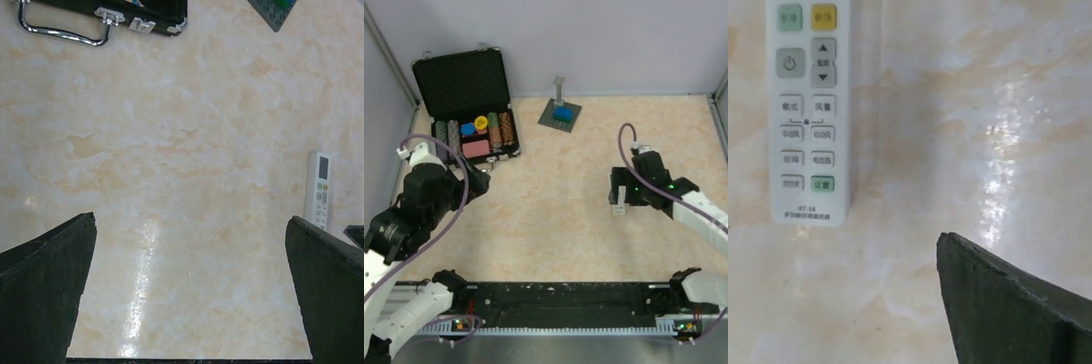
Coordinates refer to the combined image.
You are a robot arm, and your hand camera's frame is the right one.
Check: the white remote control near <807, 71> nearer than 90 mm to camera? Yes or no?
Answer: no
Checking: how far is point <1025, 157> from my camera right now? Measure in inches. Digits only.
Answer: 9.1
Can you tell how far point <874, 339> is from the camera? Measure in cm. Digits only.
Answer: 25.1
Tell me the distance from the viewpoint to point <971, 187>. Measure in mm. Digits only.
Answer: 234
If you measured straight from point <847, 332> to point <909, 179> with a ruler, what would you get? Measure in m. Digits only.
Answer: 0.087
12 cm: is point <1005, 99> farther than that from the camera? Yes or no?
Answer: yes
